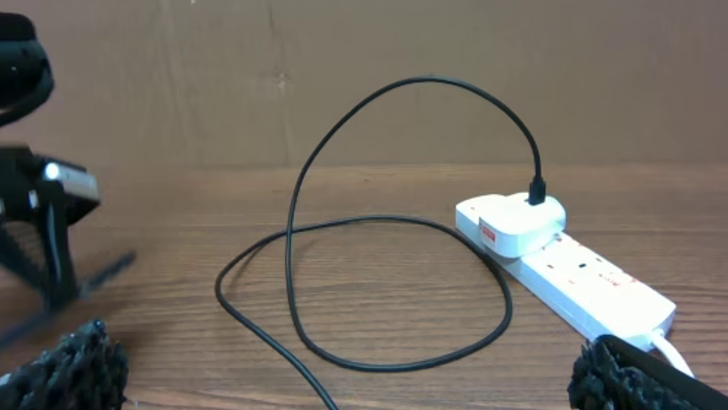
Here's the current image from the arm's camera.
Operator: does the camera sit more than 100cm from the point at [267, 21]
(Y/N)
Robot: N
Operator: does the camera sit more than 66cm from the point at [544, 206]
(Y/N)
Robot: N
Operator: Measure the straight-line distance from the point at [267, 21] to the point at [12, 209]. Use cm. Tell me briefly.
Robot: Close to 39cm.
Operator: What's the camera's distance to the point at [346, 316] (cm)? Tell me briefly.
Robot: Maybe 37cm.
Operator: Tell me which of the point at [359, 280] and the point at [52, 39] sits nearer to the lens. Tell me briefly.
Robot: The point at [359, 280].
Operator: Given the point at [284, 374] and the point at [12, 209], return the one farther from the camera. Answer in a sentence.
Robot: The point at [284, 374] is further.
Operator: Distance between the point at [544, 206] and the point at [284, 374] please
Use cm. Answer in a sentence.
Robot: The distance is about 24cm.
